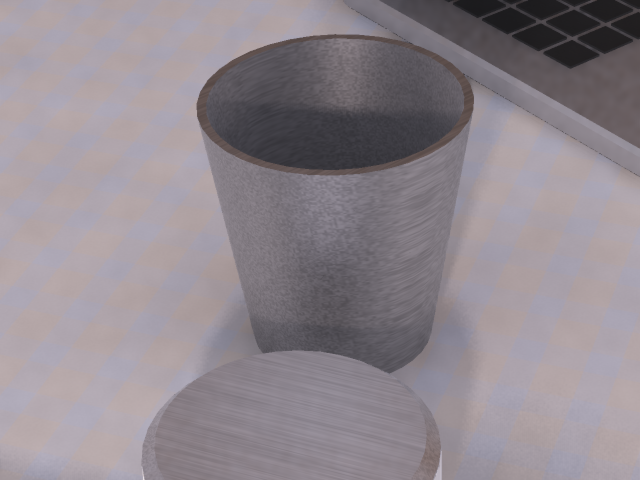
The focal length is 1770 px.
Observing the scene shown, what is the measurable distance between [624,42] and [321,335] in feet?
0.775

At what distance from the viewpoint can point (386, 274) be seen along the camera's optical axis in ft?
1.791

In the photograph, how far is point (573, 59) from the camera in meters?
0.718

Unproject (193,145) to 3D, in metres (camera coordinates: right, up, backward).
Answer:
(-0.050, 0.037, -0.698)

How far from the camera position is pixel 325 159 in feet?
1.971

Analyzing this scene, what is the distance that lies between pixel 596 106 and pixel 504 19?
7.8 centimetres

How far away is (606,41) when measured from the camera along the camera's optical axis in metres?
0.729

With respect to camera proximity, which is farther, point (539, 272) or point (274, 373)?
point (539, 272)

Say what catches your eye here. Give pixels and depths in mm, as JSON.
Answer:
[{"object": "cup", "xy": [344, 225], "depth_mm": 528}]

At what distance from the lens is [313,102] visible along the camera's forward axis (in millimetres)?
591

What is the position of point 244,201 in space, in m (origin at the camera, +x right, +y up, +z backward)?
(-0.023, 0.012, -0.536)

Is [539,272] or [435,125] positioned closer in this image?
[435,125]

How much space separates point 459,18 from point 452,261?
161mm

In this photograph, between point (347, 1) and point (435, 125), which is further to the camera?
point (347, 1)

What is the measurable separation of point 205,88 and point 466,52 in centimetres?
19.8

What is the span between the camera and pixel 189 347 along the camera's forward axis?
0.593m

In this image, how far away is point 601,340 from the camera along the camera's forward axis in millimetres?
588

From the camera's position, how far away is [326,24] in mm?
777
